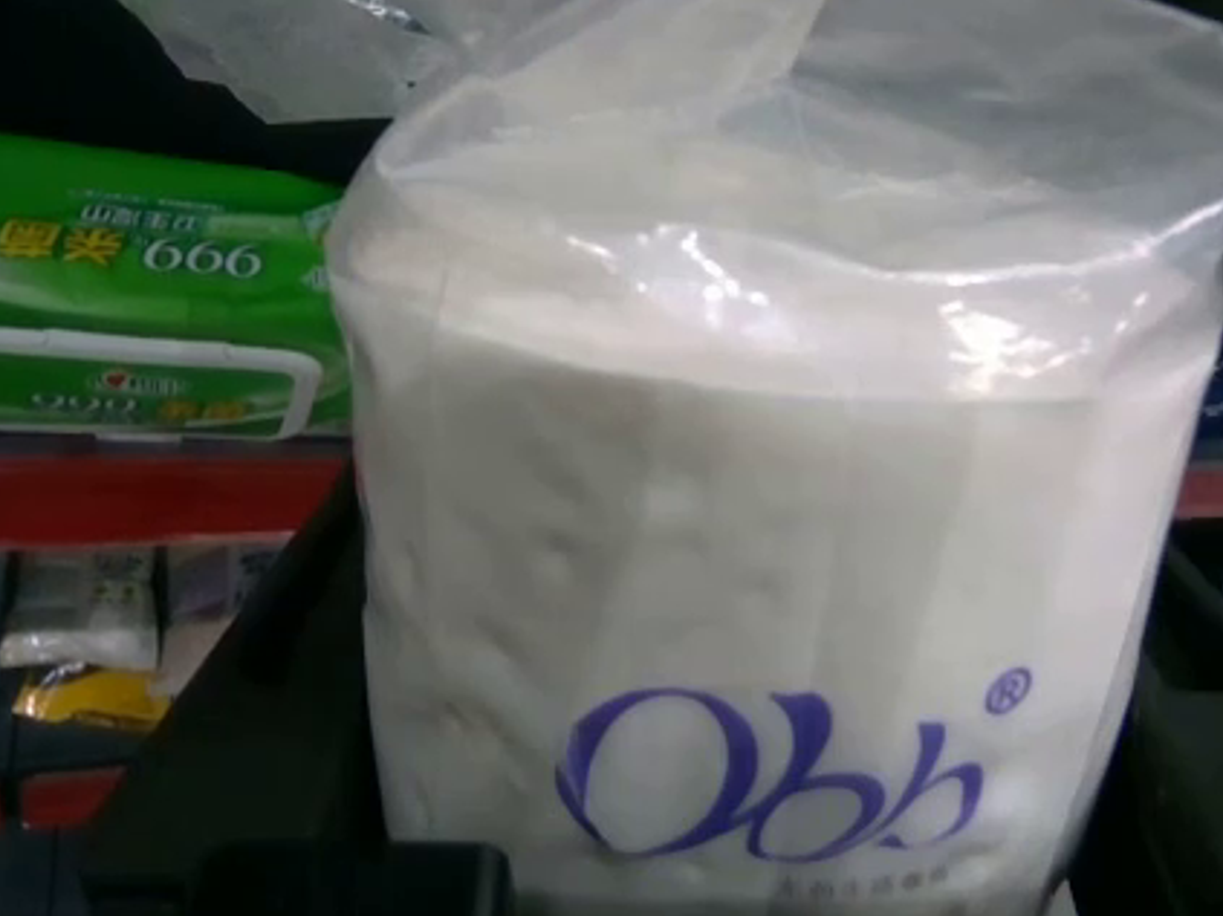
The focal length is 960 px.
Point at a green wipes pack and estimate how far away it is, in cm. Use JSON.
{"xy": [36, 287], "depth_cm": 28.3}
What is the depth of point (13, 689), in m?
0.67
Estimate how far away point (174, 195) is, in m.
0.32
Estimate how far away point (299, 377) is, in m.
0.34
